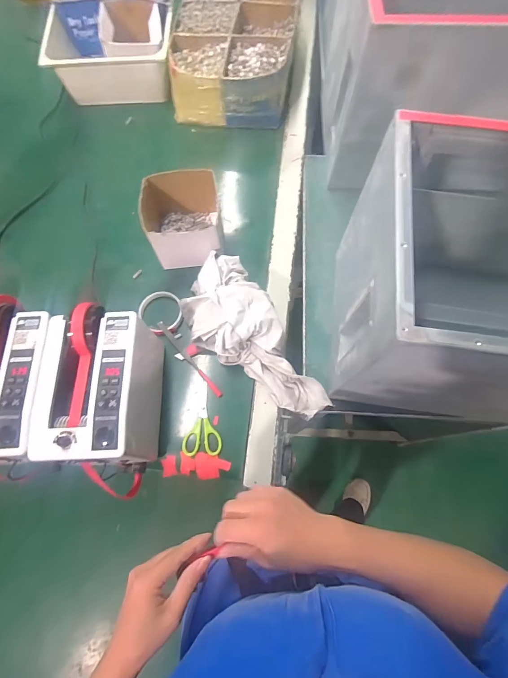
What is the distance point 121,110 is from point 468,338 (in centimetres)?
94.5

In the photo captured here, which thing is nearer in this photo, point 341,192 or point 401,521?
point 341,192

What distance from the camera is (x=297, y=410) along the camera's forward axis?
23.81 inches

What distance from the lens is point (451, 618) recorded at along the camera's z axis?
0.981 ft

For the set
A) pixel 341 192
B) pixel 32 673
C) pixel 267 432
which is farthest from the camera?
pixel 32 673

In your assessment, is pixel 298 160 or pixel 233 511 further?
pixel 298 160

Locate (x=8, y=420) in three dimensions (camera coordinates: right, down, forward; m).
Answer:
(-0.333, 0.111, 0.465)

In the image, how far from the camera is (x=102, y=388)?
1.556 feet

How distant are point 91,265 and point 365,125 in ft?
1.916

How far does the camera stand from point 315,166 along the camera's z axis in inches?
31.68

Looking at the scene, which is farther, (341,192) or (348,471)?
(348,471)

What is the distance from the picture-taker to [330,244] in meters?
0.708

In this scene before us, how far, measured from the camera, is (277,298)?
66.8 centimetres

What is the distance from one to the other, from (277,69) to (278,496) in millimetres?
840

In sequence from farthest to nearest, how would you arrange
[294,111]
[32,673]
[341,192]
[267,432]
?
1. [32,673]
2. [294,111]
3. [341,192]
4. [267,432]

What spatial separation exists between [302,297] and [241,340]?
0.593 feet

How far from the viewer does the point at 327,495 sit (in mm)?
1214

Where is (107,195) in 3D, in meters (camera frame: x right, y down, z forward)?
(-0.327, -0.319, 0.762)

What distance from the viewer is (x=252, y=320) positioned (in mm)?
582

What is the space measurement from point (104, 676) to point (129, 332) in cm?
37.1

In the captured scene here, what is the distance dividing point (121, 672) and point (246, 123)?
0.977 m

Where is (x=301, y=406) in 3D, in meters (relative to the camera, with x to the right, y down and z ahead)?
(0.085, 0.119, 0.607)

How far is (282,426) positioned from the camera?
595mm
